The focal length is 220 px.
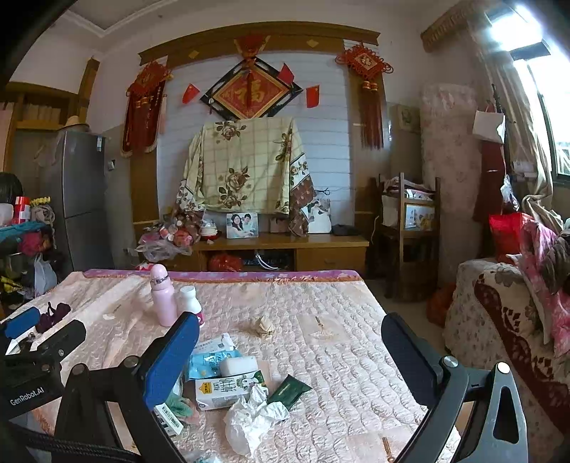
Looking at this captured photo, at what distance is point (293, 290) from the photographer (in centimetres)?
73.9

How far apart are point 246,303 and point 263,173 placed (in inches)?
48.69

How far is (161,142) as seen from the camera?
1615 millimetres

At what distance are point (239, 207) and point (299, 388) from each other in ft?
5.134

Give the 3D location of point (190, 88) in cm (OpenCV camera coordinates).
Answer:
(-87.5, -149.9, 143.9)

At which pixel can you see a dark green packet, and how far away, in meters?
[289, 390], 0.315 meters

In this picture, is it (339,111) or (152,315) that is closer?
(152,315)

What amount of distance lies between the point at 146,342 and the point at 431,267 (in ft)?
5.590

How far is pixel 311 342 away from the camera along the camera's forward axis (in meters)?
0.475

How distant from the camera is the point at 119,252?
190.6 cm

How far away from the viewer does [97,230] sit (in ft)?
4.725

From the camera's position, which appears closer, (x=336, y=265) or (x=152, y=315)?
(x=152, y=315)

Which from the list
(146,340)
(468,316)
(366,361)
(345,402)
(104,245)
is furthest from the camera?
(104,245)

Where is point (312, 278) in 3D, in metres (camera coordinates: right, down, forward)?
(0.099, 0.097, 0.830)

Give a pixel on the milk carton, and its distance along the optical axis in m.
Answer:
(228, 388), 0.298 m

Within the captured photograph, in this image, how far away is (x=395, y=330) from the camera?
0.088 metres

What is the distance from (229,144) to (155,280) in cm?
141.8

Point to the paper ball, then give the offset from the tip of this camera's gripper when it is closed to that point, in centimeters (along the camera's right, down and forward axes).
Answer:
(262, 324), offset (-5.7, 13.0, 35.9)

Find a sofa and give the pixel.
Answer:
[506,321]

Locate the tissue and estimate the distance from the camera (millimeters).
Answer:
(253, 417), 252 millimeters

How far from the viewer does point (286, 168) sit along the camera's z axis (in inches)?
60.83

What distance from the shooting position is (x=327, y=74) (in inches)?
57.73
